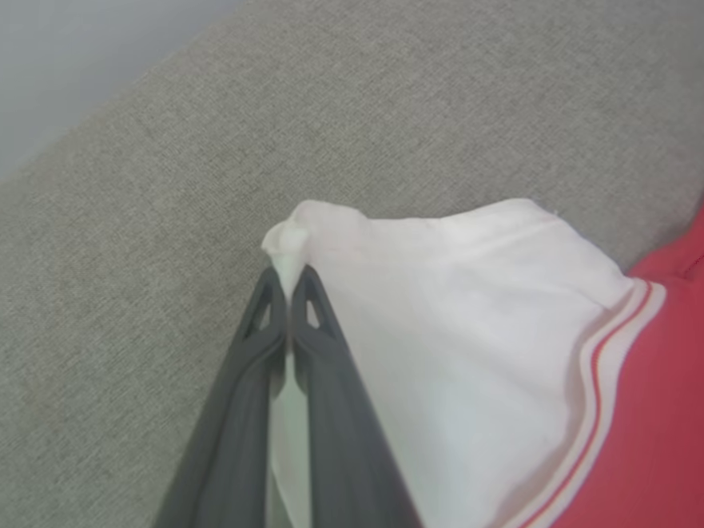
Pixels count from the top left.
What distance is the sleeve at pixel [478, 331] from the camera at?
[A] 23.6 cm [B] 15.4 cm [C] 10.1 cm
[B]
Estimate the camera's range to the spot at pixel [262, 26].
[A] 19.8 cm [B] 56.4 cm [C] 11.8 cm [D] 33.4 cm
[A]
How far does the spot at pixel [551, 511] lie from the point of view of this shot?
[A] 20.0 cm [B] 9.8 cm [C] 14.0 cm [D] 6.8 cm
[C]
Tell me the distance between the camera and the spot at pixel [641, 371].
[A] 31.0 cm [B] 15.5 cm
[B]
